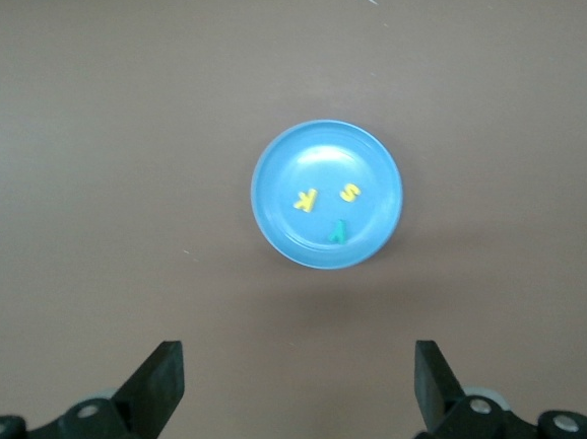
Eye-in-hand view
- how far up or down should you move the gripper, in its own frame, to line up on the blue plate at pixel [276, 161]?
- up: 83 mm
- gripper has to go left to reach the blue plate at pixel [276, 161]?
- yes
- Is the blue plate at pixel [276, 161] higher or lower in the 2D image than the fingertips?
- higher
